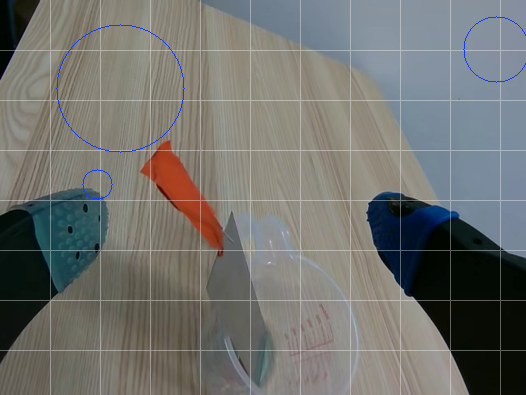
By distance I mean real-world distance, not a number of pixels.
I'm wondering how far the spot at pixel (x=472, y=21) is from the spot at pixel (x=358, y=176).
About 40cm, straight-line.
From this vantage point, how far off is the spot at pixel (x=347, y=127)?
The depth is 53cm.
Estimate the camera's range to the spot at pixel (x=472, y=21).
I'd say 58cm.
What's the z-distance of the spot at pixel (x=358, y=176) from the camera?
Roughly 47cm.
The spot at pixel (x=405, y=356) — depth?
Close to 32cm.
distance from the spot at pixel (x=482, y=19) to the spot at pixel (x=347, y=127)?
Roughly 33cm in a straight line.
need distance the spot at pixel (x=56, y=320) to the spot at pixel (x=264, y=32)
Somewhere around 56cm.
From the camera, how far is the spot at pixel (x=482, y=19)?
Around 58cm.
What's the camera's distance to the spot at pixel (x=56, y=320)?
Its depth is about 21cm.
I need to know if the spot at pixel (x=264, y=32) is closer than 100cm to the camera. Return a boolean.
True
